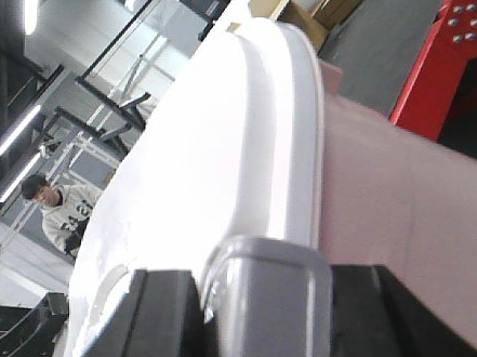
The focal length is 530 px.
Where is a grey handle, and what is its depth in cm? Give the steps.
Pixel: (264, 288)
Edge pixels: (204, 337), (329, 341)
Size in pixels = √((329 − 204)² + (341 − 337)²) = 125 px
True size ≈ 2.2 cm
Distance from the camera = focal length × true size / size in pixels = 530 × 2.2 / 125 = 9.3 cm
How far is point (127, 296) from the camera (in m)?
0.095
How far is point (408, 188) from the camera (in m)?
0.146
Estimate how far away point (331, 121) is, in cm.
14.9
